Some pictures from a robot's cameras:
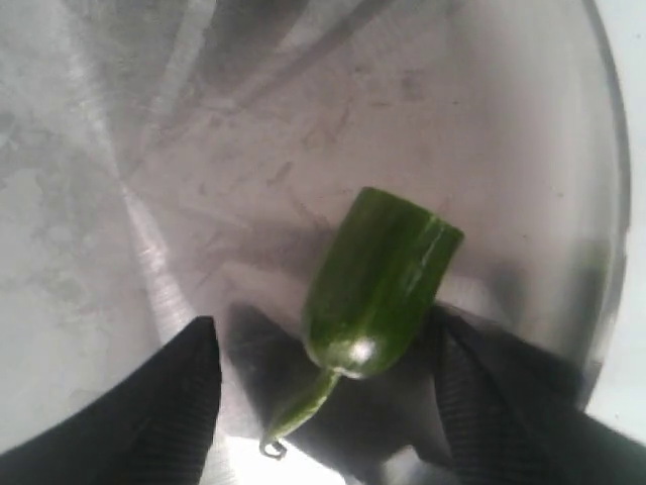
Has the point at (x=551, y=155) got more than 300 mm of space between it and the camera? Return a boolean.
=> False
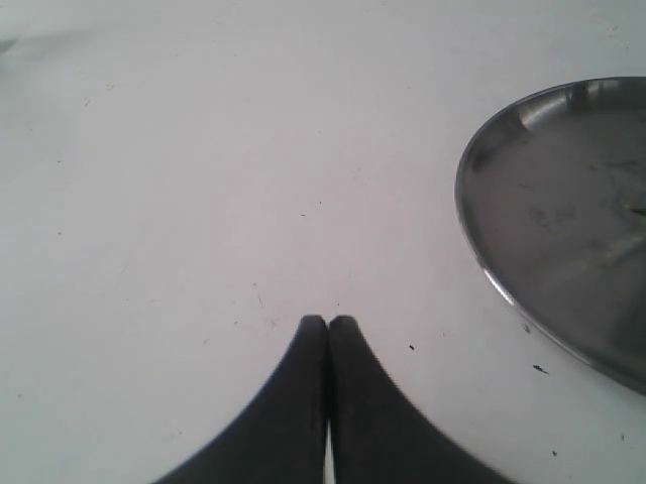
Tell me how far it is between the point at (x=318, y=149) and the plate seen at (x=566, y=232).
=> 171 mm.
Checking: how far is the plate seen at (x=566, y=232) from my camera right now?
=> 283 mm.
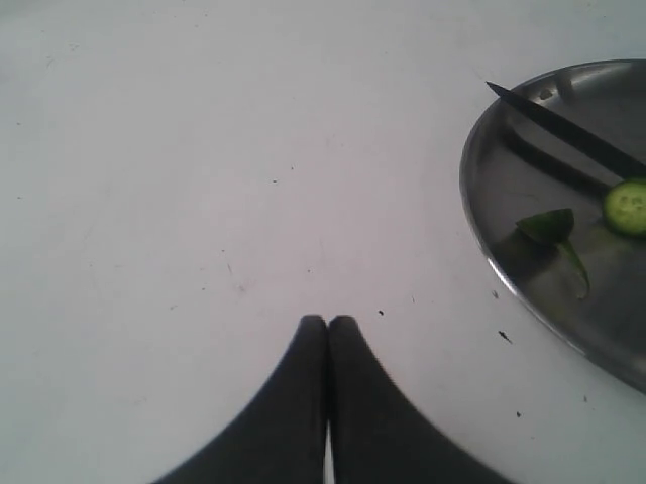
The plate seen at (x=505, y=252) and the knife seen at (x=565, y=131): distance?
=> 111 mm.
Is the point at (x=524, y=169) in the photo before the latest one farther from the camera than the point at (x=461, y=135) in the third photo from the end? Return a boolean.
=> True
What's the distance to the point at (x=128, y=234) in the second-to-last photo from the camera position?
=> 312 mm.
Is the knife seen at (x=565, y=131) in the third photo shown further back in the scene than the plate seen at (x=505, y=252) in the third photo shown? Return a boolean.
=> True
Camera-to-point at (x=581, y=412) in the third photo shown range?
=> 204 mm.
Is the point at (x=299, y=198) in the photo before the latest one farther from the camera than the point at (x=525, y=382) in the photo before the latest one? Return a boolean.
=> True
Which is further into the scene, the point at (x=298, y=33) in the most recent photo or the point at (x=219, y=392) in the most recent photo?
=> The point at (x=298, y=33) in the most recent photo.
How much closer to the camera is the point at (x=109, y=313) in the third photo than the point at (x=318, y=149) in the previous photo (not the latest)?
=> 113 mm.
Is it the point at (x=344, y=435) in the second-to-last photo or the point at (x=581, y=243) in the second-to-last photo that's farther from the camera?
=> The point at (x=581, y=243) in the second-to-last photo.
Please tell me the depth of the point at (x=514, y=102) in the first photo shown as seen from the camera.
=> 127 mm.
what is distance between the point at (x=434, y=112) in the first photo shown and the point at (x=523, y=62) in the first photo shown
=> 25 mm.
